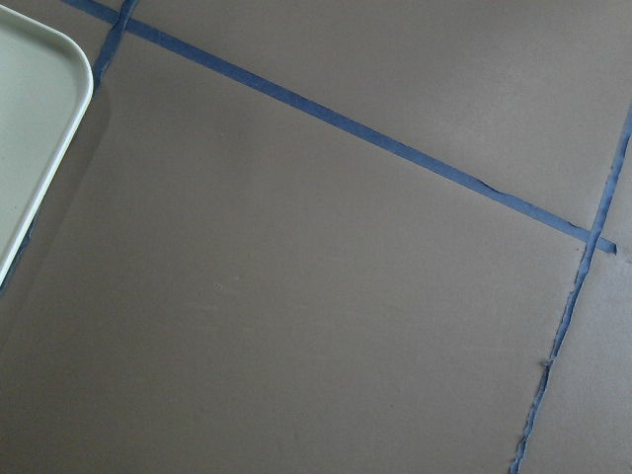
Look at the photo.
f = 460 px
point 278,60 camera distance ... 337 millimeters
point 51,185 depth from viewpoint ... 307 millimeters
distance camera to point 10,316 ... 301 millimeters
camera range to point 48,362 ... 305 millimeters
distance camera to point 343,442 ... 340 millimeters
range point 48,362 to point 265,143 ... 209 millimeters
